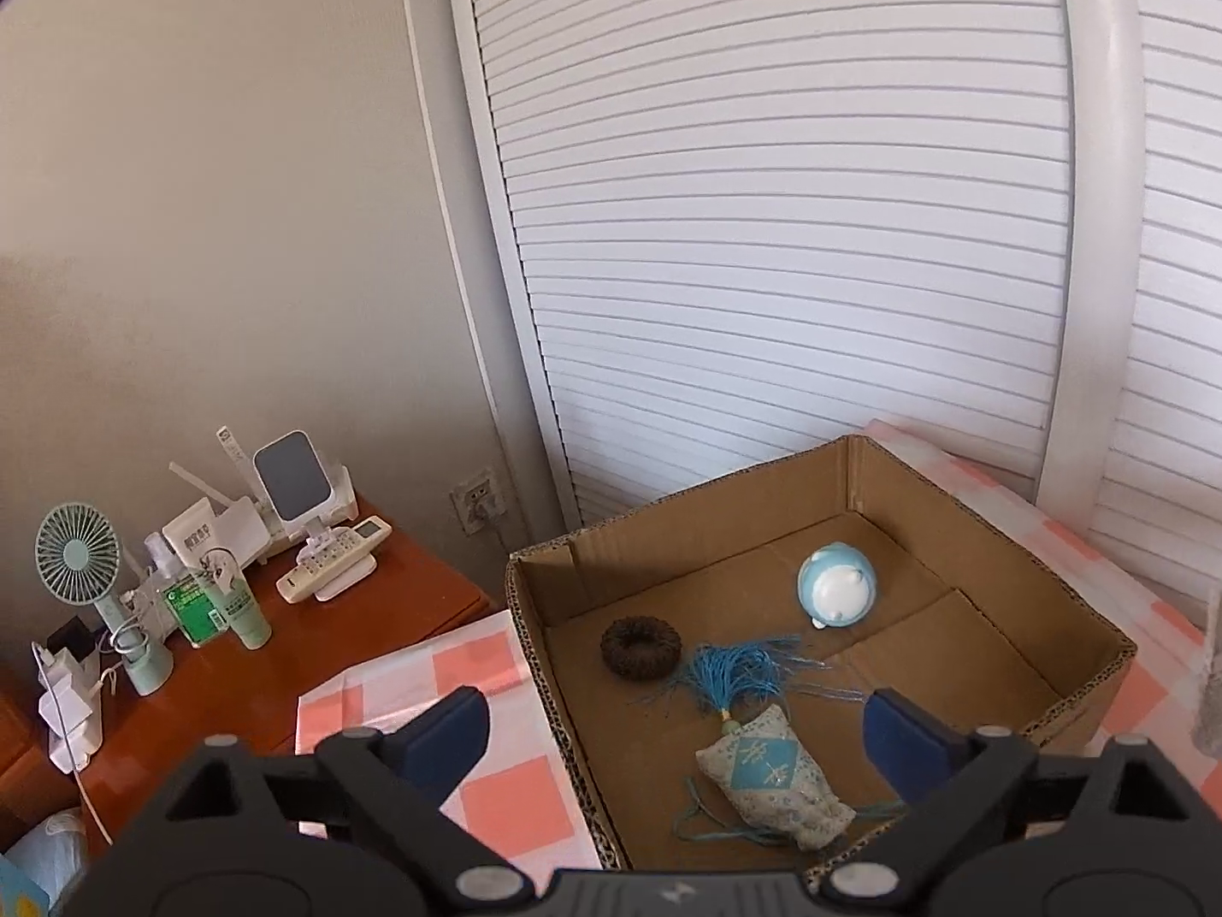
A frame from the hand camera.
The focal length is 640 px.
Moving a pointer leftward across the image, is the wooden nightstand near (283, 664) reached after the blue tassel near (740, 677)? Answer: yes
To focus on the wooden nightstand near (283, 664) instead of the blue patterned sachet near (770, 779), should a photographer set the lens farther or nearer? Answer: farther
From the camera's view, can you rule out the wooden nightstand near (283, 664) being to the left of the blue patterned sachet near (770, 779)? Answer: no
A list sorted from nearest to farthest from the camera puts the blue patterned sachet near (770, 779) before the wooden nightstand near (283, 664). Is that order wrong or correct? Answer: correct
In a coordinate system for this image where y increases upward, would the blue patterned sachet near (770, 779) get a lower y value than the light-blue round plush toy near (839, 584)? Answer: yes
